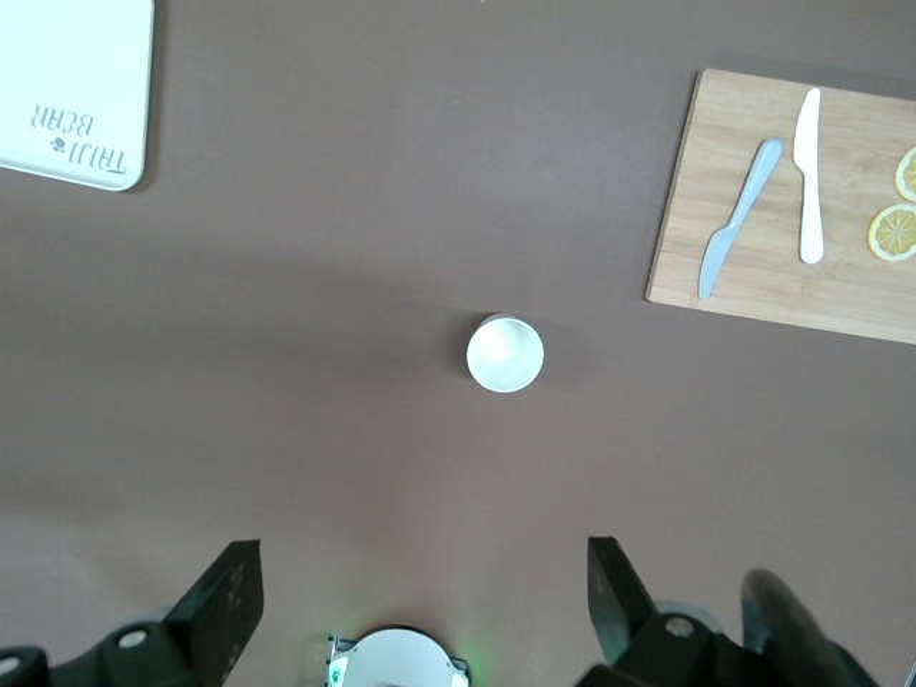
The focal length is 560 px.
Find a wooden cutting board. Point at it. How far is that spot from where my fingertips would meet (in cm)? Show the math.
Where the fingertips would meet: at (424, 547), depth ≈ 16.4 cm
Wooden cutting board: at (785, 201), depth ≈ 58.1 cm
Forward = object depth - fingertip depth = 58.1 - 16.4 = 41.7 cm
Right of the fingertips ≈ 35.3 cm
Down from the fingertips ≈ -21.3 cm
Total distance = √(forward² + right² + down²) = √(41.7² + 35.3² + (-21.3)²) = 58.6 cm
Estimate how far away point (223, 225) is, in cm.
61.1
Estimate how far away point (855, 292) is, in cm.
60.1
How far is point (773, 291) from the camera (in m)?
0.603
